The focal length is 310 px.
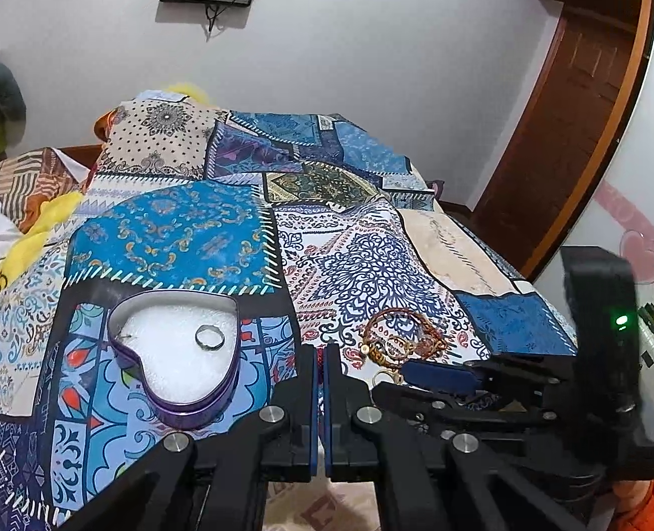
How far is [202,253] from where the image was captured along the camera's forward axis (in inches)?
11.29

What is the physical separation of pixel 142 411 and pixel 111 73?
1.494 meters

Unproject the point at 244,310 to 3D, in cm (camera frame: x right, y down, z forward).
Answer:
(-7.1, 3.9, 25.9)

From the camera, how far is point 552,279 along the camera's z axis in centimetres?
107.6

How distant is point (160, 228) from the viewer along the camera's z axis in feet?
0.966

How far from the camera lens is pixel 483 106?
1661 millimetres

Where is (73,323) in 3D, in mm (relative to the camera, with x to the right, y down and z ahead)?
(-198, 43, 177)

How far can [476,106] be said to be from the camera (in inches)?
64.78

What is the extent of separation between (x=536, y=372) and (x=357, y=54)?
1.578 metres

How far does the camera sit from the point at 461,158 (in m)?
1.925

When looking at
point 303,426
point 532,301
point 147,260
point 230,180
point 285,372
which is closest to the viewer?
point 303,426

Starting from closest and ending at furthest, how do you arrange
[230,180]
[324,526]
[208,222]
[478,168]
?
[324,526] → [208,222] → [230,180] → [478,168]

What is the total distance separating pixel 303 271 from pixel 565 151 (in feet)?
6.336

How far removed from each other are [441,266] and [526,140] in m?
1.972

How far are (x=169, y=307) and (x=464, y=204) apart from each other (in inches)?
96.06

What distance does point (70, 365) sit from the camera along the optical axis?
6.17 inches

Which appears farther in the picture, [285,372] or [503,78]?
[503,78]

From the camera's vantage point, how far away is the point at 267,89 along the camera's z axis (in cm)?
128.2

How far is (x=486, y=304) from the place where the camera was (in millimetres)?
313

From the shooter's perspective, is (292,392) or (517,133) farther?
(517,133)

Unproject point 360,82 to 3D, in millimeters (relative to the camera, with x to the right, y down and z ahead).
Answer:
(177, -942, 1386)

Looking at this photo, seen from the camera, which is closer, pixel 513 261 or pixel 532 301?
pixel 532 301

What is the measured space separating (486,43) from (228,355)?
2109mm
